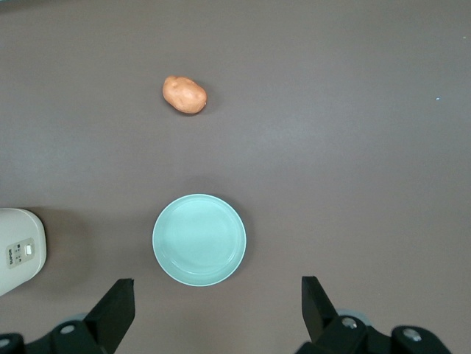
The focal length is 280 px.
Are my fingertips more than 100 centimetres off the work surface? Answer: nope
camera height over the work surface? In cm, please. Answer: The camera is at 62.0 centimetres.
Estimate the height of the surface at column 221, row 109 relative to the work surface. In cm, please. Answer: Its height is 0.0 centimetres.
